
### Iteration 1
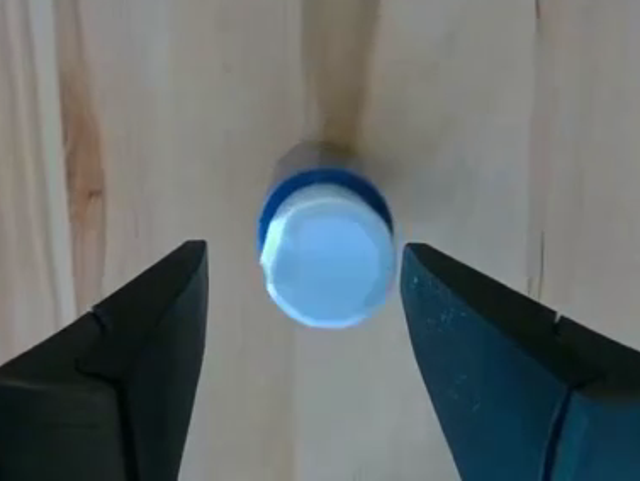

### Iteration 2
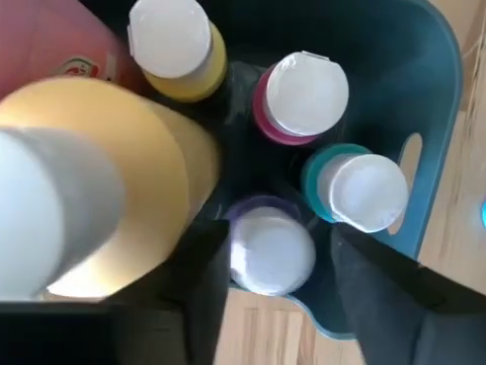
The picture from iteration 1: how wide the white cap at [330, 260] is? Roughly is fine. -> It's about 27 mm across.
